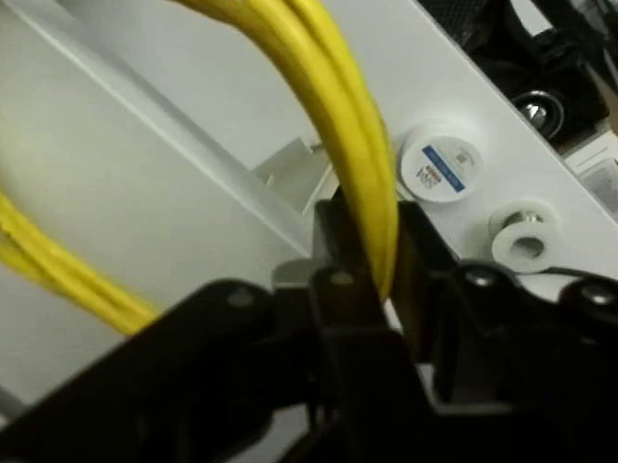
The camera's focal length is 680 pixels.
If I'm looking through this camera, how far away is pixel (32, 447)?
8.4 cm
If I'm looking through this camera, how far away is pixel (89, 454)?
8.5 cm
If I'm looking through this camera, how far away is pixel (442, 330)?
14.1 cm
If I'm looking through this camera, how far away is pixel (218, 328)?
11.4 cm
If I'm looking through this camera, how far away is pixel (77, 424)?
8.9 cm
If I'm looking through this camera, how far away is pixel (474, 367)?
12.6 cm
